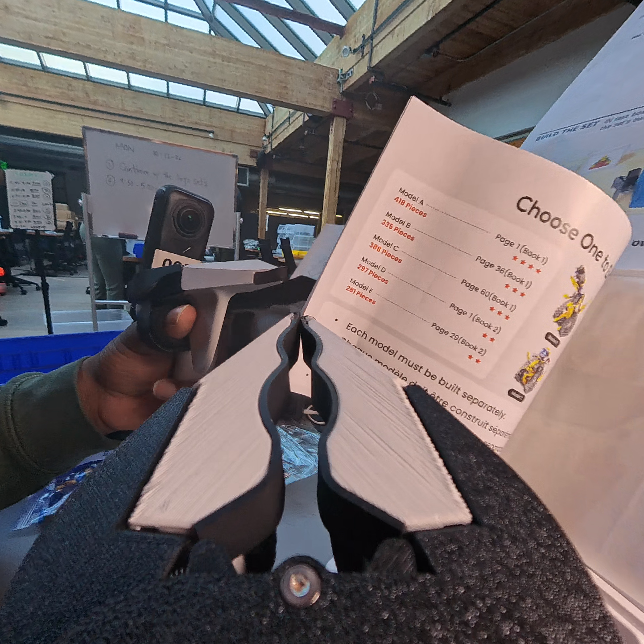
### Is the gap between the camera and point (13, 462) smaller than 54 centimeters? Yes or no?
Yes.

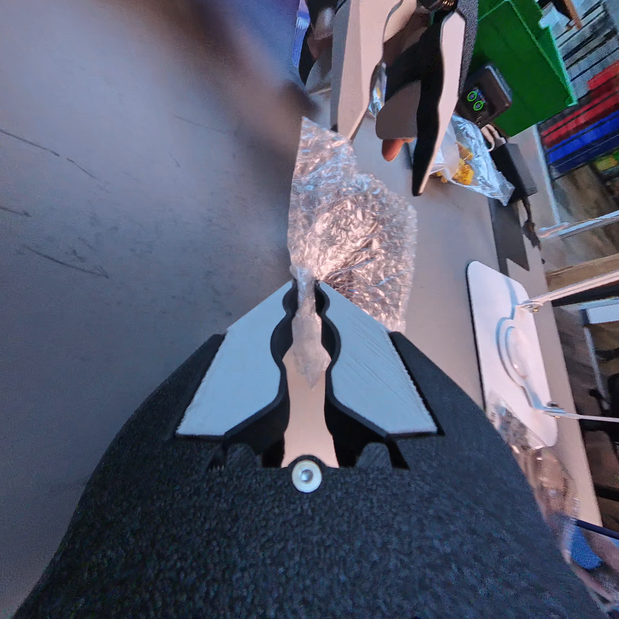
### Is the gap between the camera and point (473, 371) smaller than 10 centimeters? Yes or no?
No.

